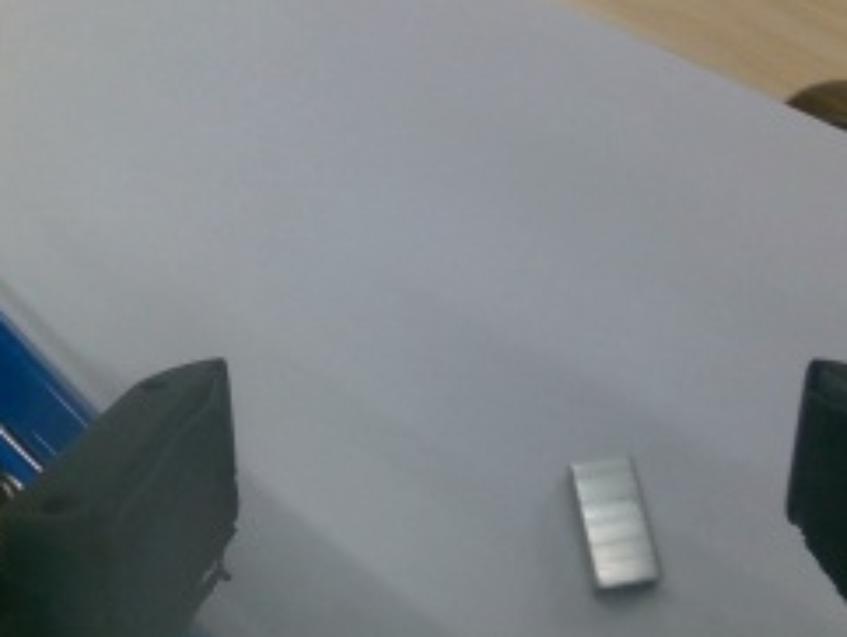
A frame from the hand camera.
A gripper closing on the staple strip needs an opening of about 1.3cm.
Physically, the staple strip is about 2.4cm in length.
